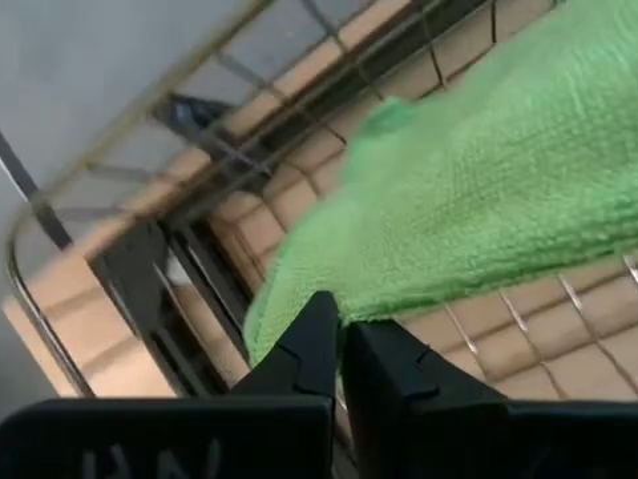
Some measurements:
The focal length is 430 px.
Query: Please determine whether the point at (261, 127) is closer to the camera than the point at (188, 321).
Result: Yes.
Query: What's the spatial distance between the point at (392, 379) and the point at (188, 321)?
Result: 8.6 inches.
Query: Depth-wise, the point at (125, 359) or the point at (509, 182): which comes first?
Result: The point at (509, 182).
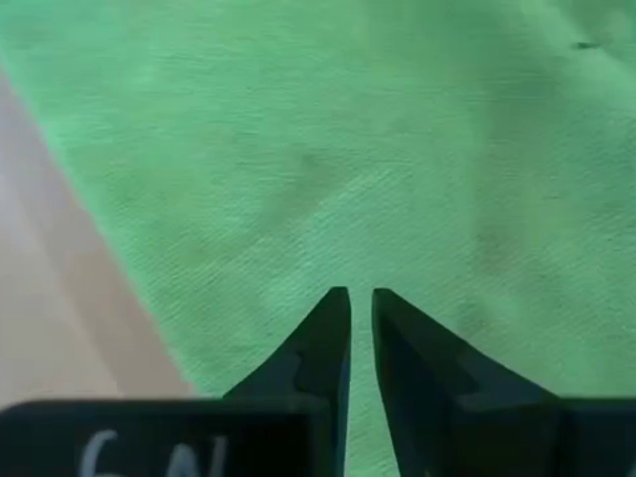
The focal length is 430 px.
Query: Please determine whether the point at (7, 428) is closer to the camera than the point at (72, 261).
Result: Yes.
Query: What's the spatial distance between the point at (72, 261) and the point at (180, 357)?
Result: 2.4 inches.
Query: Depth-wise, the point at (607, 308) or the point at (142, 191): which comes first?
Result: The point at (607, 308).
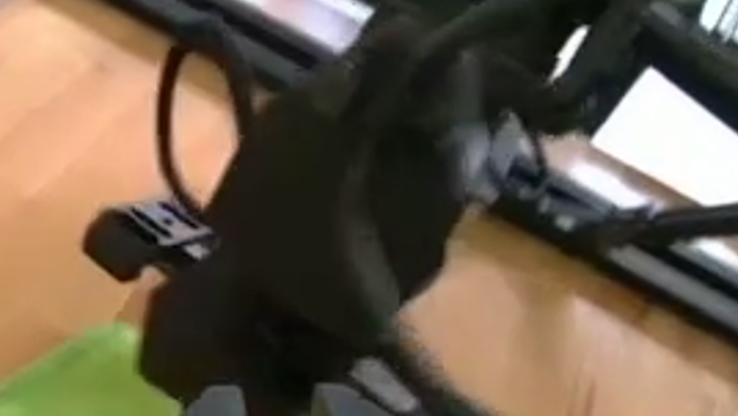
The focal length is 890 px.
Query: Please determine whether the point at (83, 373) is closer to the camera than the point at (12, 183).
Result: Yes.
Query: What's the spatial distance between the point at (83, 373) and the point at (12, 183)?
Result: 6.1 inches.
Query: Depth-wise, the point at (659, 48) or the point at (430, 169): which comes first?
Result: The point at (430, 169).
